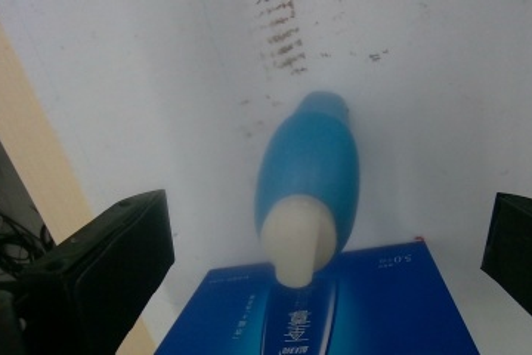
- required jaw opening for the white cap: 1.2 inches
